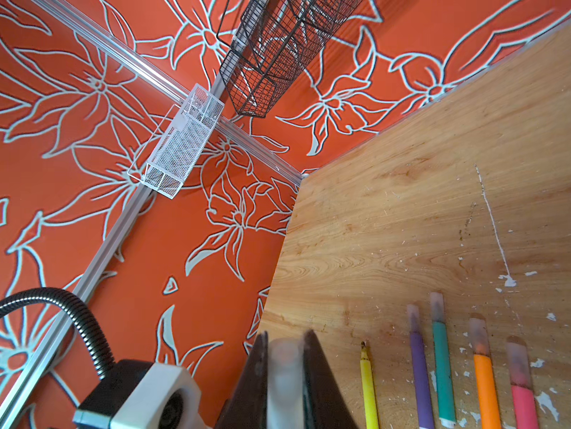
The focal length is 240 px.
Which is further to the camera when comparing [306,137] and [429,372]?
[306,137]

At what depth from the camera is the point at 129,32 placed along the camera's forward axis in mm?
621

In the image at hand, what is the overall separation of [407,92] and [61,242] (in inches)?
32.79

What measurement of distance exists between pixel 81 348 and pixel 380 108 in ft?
2.780

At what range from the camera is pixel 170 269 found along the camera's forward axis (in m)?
0.637

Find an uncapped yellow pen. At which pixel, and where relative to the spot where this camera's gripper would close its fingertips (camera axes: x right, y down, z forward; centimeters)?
[368, 390], offset (11.8, 18.4, 24.8)

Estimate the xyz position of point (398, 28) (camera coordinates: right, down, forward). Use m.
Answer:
(0.213, -0.330, 0.444)

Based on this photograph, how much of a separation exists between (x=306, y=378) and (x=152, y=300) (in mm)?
642

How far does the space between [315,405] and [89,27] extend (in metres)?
0.928

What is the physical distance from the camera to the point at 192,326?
0.638 metres

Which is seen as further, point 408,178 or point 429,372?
point 408,178

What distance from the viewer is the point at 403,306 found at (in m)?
0.366

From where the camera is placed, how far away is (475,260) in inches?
12.37

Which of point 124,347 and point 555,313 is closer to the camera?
point 555,313

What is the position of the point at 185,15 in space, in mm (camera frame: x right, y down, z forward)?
(-228, -426, 536)

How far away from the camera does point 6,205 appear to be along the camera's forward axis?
496 millimetres

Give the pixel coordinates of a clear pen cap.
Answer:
[285, 368]

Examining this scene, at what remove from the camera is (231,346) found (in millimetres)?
681

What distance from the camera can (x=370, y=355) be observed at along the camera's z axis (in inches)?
14.81
